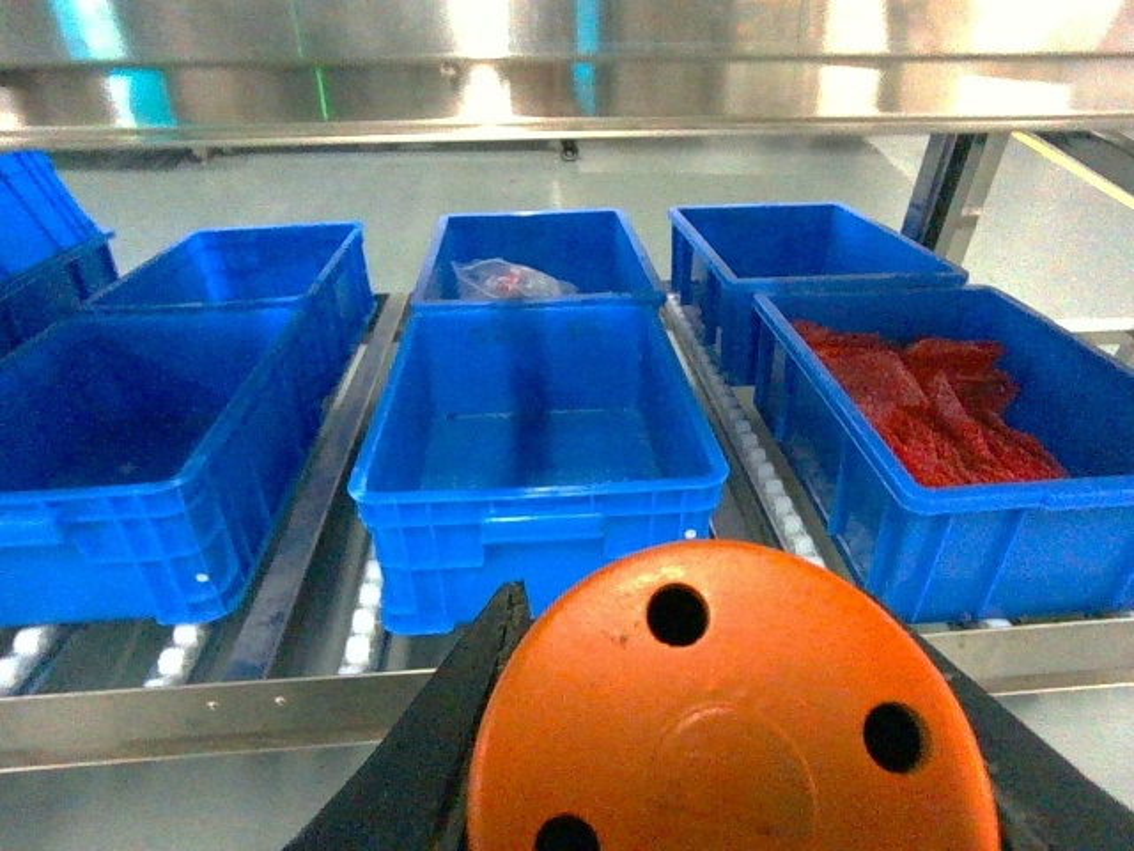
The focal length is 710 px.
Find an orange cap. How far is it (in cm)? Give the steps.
Pixel: (727, 711)
Endpoints: (489, 694), (954, 694)
Size in pixels = 954 - 489 = 465 px
True size ≈ 4.4 cm
Distance from the camera = focal length * true size / size in pixels = 710 * 4.4 / 465 = 6.7 cm
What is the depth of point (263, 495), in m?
0.77
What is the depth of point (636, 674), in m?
0.07
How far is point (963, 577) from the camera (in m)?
0.65
